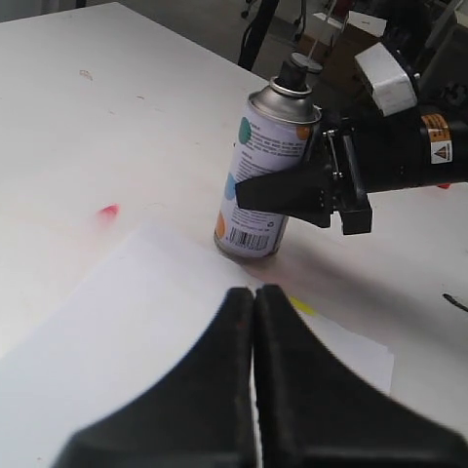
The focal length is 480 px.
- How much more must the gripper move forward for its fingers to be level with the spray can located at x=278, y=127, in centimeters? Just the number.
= 22.7
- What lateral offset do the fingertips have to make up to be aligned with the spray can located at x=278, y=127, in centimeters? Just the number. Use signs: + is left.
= -1.8
